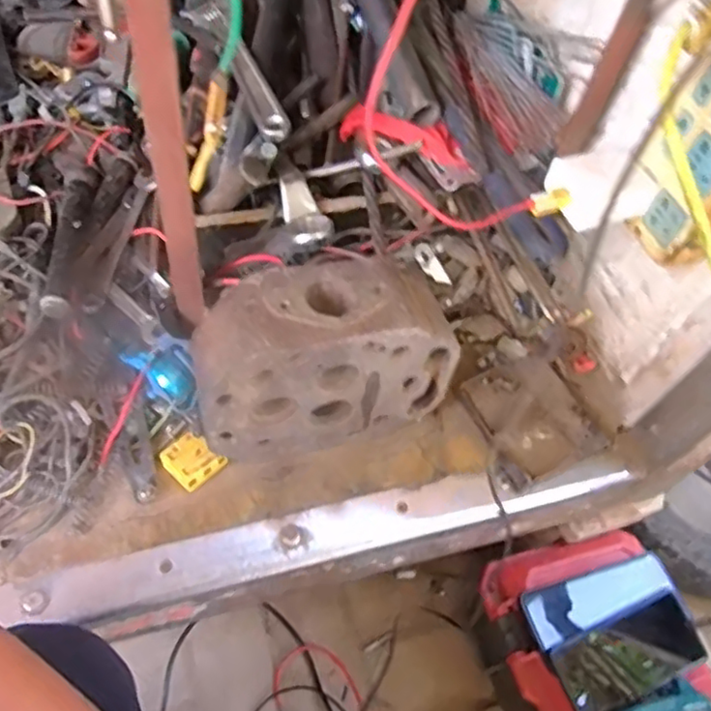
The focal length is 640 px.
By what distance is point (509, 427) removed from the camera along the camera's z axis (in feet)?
1.981

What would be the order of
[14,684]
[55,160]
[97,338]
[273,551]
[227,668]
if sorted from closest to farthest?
[14,684] < [273,551] < [97,338] < [55,160] < [227,668]

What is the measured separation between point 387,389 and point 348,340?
8.8 centimetres

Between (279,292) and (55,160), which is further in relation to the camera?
(55,160)

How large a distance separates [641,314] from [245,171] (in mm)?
367

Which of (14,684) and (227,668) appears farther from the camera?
(227,668)

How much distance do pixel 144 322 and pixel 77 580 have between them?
0.229 m

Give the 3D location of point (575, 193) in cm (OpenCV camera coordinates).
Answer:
(16.7, -12.3, 50.0)

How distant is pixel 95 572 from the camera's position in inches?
19.43

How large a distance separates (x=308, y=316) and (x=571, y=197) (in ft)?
0.729

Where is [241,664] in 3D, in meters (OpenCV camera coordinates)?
(-0.136, 0.367, 0.752)

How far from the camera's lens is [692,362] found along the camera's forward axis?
0.534 m

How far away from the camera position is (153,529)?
1.688 feet

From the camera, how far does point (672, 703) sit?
606 mm

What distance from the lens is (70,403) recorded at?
54.3cm

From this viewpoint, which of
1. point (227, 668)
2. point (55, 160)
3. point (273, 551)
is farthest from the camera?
point (227, 668)

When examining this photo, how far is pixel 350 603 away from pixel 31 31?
807 millimetres

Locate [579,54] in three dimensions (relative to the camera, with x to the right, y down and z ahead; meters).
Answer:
(0.197, -0.265, 0.580)

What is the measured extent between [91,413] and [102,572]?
137mm

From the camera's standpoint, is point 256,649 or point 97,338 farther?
point 256,649

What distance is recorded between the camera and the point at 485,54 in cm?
62.1

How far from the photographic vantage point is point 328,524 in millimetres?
539

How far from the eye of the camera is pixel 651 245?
1.651 feet
